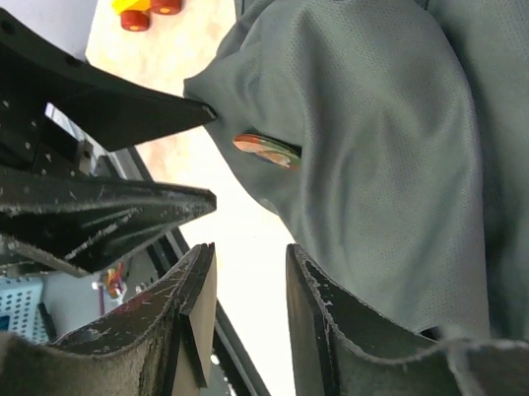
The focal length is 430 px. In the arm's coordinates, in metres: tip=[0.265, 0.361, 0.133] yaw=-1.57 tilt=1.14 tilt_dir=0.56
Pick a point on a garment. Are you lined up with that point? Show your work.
Garment: pixel (460, 76)
Where the gripper would land, going straight down: (364, 239)
Offset right in the picture: about 0.044 m
Offset up in the picture: about 0.067 m
Picture right, in the arm's axes = (cos(yaw), sin(yaw)) = (cos(-1.57), sin(-1.57)) = (0.001, -1.000)
Picture up, in the arm's axes = (-sin(yaw), cos(yaw)) = (1.000, 0.001)
Move = offset right * picture right + offset up * picture up = 0.044 * (0.001, -1.000) + 0.067 * (1.000, 0.001) = (0.067, -0.044) m
Goal = tip + move = (0.265, 0.361) + (0.067, -0.044) = (0.332, 0.317) m
Length of the move = sqrt(0.067^2 + (-0.044)^2) = 0.080 m
Lined up (within 0.02 m)? 0.080 >= 0.02, so no
